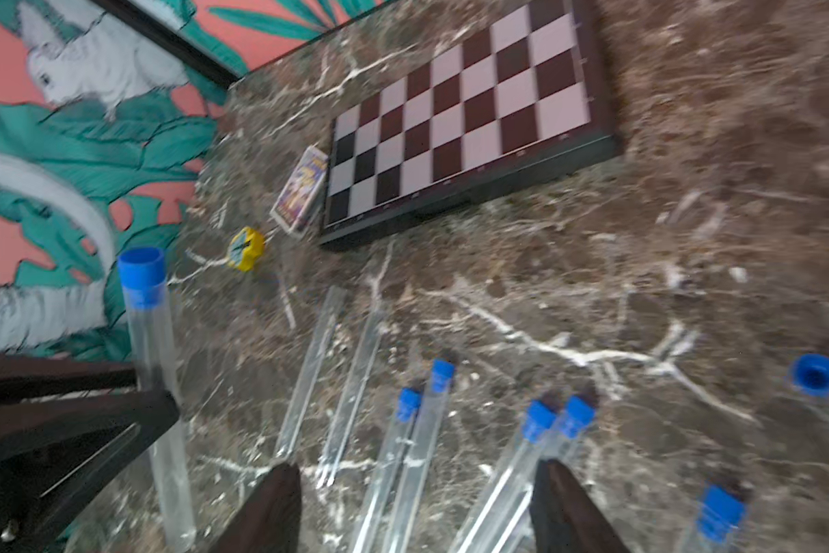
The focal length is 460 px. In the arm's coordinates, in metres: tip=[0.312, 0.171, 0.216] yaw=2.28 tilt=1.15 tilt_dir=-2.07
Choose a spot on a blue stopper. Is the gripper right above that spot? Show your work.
Blue stopper: pixel (819, 372)
Going straight down, the gripper lands at: (657, 514)
Offset right in the picture ≈ 0.083 m
Offset up in the picture ≈ 0.050 m
Picture right, in the arm's axes = (cos(yaw), sin(yaw)) = (cos(2.28), sin(2.28)) = (-0.651, 0.759)
Picture up, in the arm's axes = (-sin(yaw), cos(yaw)) = (-0.759, -0.651)
Move = offset right × picture right + offset up × picture up = 0.083 × (-0.651, 0.759) + 0.050 × (-0.759, -0.651) = (-0.092, 0.030) m
Goal = tip + move = (0.312, 0.171) + (-0.092, 0.030) = (0.220, 0.201) m
Distance to move = √((-0.092)² + 0.030²) = 0.097 m
Lined up (within 0.02 m)? 0.097 ≥ 0.02, so no
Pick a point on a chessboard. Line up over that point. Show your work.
Chessboard: pixel (499, 116)
Going straight down, the gripper lands at: (657, 514)
Offset right in the picture ≈ -0.040 m
Offset up in the picture ≈ 0.244 m
Picture right, in the arm's axes = (cos(yaw), sin(yaw)) = (cos(2.28), sin(2.28)) = (-0.651, 0.759)
Picture up, in the arm's axes = (-sin(yaw), cos(yaw)) = (-0.759, -0.651)
Move = offset right × picture right + offset up × picture up = -0.040 × (-0.651, 0.759) + 0.244 × (-0.759, -0.651) = (-0.159, -0.189) m
Goal = tip + move = (0.312, 0.171) + (-0.159, -0.189) = (0.153, -0.018) m
Distance to move = √((-0.159)² + (-0.189)²) = 0.247 m
Lined up before moving (within 0.02 m)? 0.247 ≥ 0.02, so no
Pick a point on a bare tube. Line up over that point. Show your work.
Bare tube: pixel (331, 307)
Going straight down, the gripper lands at: (657, 514)
Offset right in the picture ≈ -0.245 m
Offset up in the picture ≈ 0.159 m
Picture right, in the arm's axes = (cos(yaw), sin(yaw)) = (cos(2.28), sin(2.28)) = (-0.651, 0.759)
Picture up, in the arm's axes = (-sin(yaw), cos(yaw)) = (-0.759, -0.651)
Move = offset right × picture right + offset up × picture up = -0.245 × (-0.651, 0.759) + 0.159 × (-0.759, -0.651) = (0.039, -0.289) m
Goal = tip + move = (0.312, 0.171) + (0.039, -0.289) = (0.351, -0.118) m
Distance to move = √(0.039² + (-0.289)²) = 0.292 m
Lined up before moving (within 0.02 m)? 0.292 ≥ 0.02, so no
